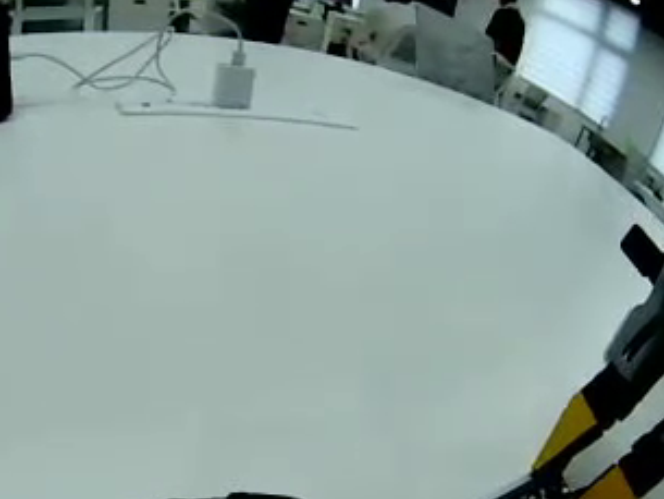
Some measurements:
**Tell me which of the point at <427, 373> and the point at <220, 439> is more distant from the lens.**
point at <427, 373>

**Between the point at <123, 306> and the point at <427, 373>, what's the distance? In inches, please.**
6.6

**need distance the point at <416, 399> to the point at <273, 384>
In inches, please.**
3.0

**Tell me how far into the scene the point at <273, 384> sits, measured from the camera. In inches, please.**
8.0

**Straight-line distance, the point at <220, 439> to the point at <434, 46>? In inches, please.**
71.5

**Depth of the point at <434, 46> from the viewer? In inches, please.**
66.4

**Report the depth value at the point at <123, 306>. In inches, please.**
8.3

